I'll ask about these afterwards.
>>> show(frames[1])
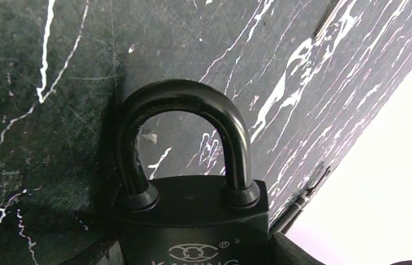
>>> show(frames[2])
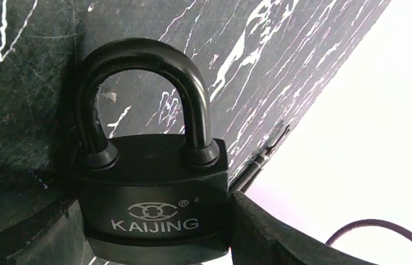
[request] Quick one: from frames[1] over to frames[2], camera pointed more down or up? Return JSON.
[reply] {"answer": "down"}
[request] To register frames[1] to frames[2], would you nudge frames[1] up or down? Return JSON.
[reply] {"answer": "up"}
